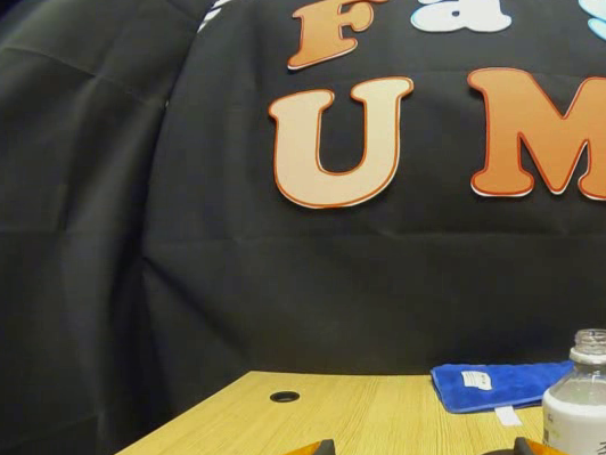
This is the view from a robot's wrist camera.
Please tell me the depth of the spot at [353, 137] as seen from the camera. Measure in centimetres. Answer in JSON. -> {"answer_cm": 75.3}
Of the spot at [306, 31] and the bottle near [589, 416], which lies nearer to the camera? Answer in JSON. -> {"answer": "bottle near [589, 416]"}
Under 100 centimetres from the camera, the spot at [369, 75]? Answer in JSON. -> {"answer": true}
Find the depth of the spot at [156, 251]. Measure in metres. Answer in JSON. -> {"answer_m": 0.828}
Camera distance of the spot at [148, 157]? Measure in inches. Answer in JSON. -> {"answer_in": 33.7}
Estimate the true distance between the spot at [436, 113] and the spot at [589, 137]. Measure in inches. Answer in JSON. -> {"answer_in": 13.0}
